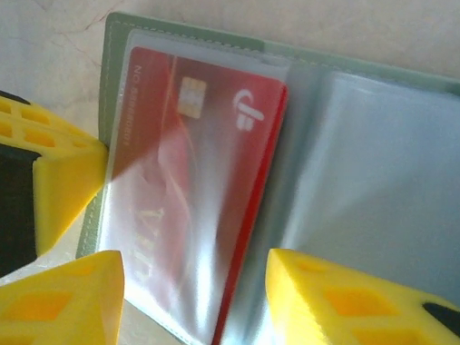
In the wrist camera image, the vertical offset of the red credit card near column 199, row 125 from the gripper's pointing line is 1.1 inches up.
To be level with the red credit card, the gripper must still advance 1.1 inches.
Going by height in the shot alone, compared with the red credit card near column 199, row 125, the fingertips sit lower.
